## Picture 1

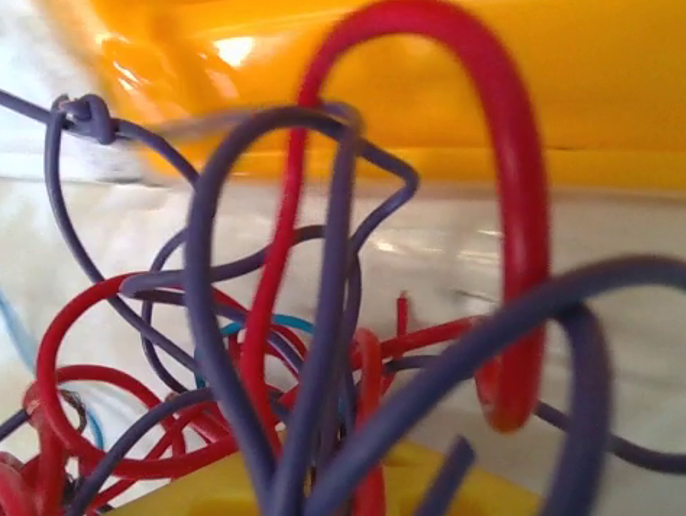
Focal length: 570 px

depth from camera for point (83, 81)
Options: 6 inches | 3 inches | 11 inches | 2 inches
3 inches
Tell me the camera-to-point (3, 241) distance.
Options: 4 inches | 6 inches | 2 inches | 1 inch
6 inches
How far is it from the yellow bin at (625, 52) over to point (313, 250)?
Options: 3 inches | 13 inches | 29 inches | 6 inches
3 inches
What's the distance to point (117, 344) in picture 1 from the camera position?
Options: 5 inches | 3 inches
5 inches
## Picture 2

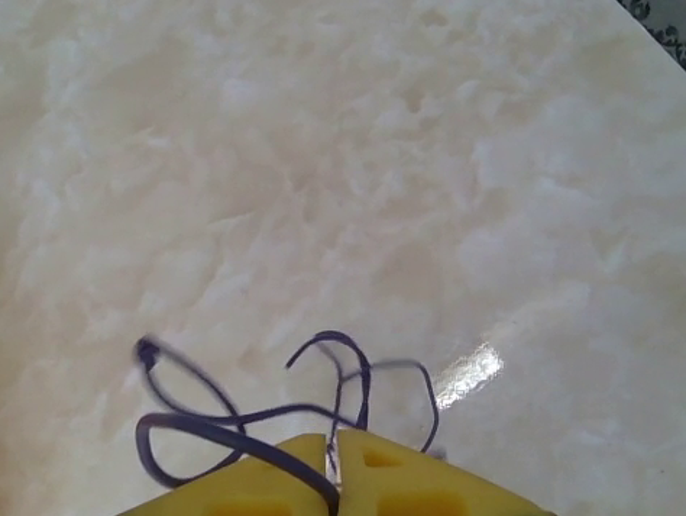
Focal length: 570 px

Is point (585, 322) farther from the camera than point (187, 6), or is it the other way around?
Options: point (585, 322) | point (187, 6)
point (187, 6)
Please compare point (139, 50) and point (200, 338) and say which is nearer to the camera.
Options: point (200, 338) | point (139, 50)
point (200, 338)
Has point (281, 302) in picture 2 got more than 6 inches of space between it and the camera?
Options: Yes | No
Yes
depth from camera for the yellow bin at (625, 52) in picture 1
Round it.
2 inches
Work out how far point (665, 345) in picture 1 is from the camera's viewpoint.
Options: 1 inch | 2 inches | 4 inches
4 inches
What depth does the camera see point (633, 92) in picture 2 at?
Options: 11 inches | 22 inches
11 inches
